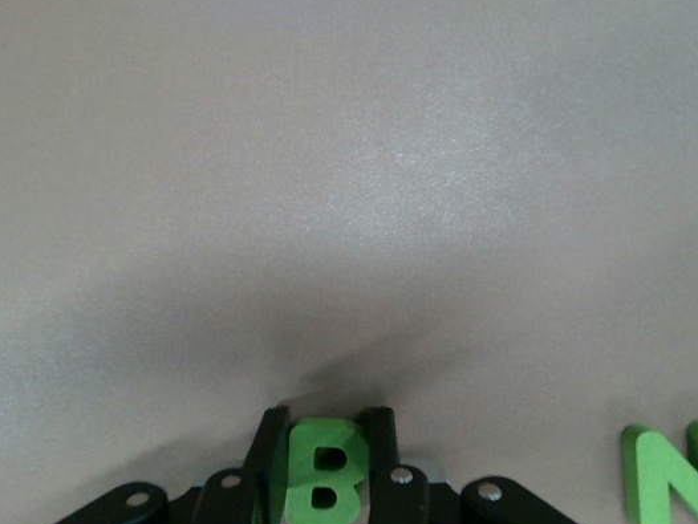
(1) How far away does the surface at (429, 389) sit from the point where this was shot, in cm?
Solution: 17.4 cm
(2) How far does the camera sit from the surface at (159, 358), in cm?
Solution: 17.8 cm
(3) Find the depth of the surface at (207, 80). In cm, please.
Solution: 17.3 cm
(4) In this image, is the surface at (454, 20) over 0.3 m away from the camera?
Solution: no
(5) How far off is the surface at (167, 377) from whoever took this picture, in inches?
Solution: 7.0 in
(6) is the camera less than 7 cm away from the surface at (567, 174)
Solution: no
